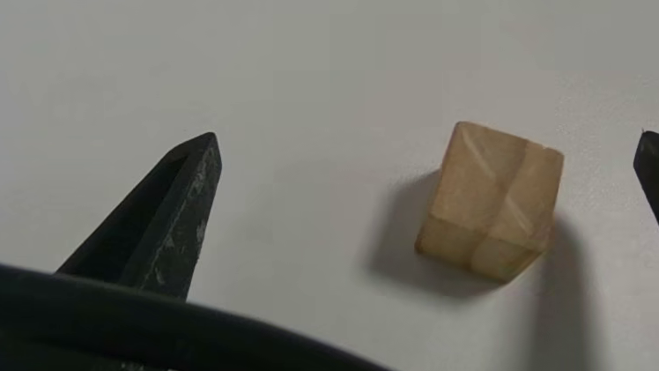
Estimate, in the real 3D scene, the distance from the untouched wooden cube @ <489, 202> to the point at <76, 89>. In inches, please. 4.7 inches
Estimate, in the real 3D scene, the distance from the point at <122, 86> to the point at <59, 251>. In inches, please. 1.9 inches
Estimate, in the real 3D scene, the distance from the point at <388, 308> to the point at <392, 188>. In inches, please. 1.3 inches
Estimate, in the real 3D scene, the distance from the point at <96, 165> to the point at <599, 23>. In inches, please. 6.1 inches
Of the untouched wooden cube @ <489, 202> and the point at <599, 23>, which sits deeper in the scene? The point at <599, 23>
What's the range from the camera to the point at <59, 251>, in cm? 14.7 centimeters
